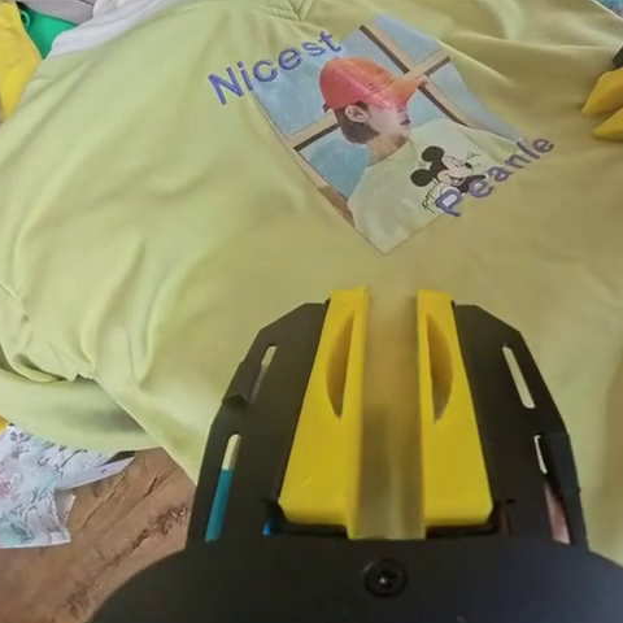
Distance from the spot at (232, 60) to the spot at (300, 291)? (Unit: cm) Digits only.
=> 15.3
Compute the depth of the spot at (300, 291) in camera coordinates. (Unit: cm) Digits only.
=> 17.7
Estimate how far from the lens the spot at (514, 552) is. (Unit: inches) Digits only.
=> 1.8
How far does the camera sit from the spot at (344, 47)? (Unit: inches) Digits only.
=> 8.4
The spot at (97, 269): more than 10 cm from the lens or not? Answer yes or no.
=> yes
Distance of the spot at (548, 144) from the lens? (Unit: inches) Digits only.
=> 7.4
